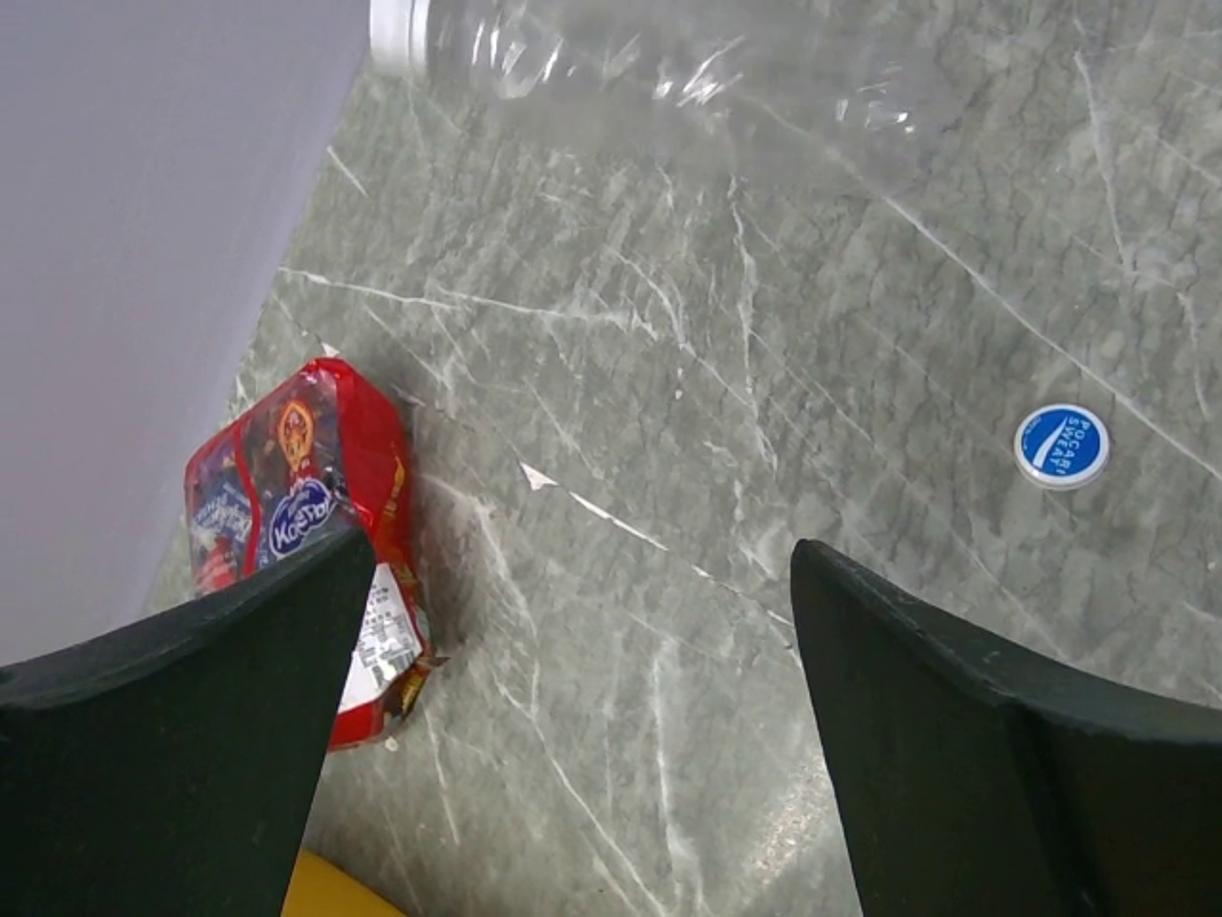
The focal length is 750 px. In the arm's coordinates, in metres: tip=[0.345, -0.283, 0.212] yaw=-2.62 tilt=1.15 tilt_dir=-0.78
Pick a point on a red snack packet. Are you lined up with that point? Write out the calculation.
Red snack packet: pixel (312, 463)
Where the gripper would land, going straight down: (832, 586)
Error right in the image: about -0.249 m
Error up in the image: about 0.064 m
Image right, in the arm's axes = (cos(yaw), sin(yaw)) = (cos(-2.62), sin(-2.62)) = (-0.867, -0.498)
Image up, in the arm's axes = (-sin(yaw), cos(yaw)) = (0.498, -0.867)
Move = error right * image right + error up * image up = -0.249 * (-0.867, -0.498) + 0.064 * (0.498, -0.867) = (0.248, 0.069) m
Target = tip + move = (0.345, -0.283) + (0.248, 0.069) = (0.593, -0.214) m
Distance to move = sqrt(0.248^2 + 0.069^2) = 0.257 m
Lined up (within 0.02 m)? 0.257 >= 0.02, so no
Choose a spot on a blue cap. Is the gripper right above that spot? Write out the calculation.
Blue cap: pixel (1062, 447)
Where the gripper would land, going straight down: (832, 586)
Error right in the image: about 0.088 m
Error up in the image: about 0.046 m
Image right, in the arm's axes = (cos(yaw), sin(yaw)) = (cos(-2.62), sin(-2.62)) = (-0.867, -0.498)
Image up, in the arm's axes = (-sin(yaw), cos(yaw)) = (0.498, -0.867)
Move = error right * image right + error up * image up = 0.088 * (-0.867, -0.498) + 0.046 * (0.498, -0.867) = (-0.053, -0.084) m
Target = tip + move = (0.345, -0.283) + (-0.053, -0.084) = (0.292, -0.367) m
Distance to move = sqrt((-0.053)^2 + (-0.084)^2) = 0.099 m
Lined up (within 0.02 m)? 0.099 >= 0.02, so no
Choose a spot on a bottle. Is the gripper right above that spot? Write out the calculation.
Bottle: pixel (757, 90)
Where the gripper would land, going straight down: (832, 586)
Error right in the image: about -0.021 m
Error up in the image: about 0.236 m
Image right, in the arm's axes = (cos(yaw), sin(yaw)) = (cos(-2.62), sin(-2.62)) = (-0.867, -0.498)
Image up, in the arm's axes = (-sin(yaw), cos(yaw)) = (0.498, -0.867)
Move = error right * image right + error up * image up = -0.021 * (-0.867, -0.498) + 0.236 * (0.498, -0.867) = (0.136, -0.194) m
Target = tip + move = (0.345, -0.283) + (0.136, -0.194) = (0.481, -0.477) m
Distance to move = sqrt(0.136^2 + (-0.194)^2) = 0.237 m
Lined up (within 0.02 m)? 0.237 >= 0.02, so no
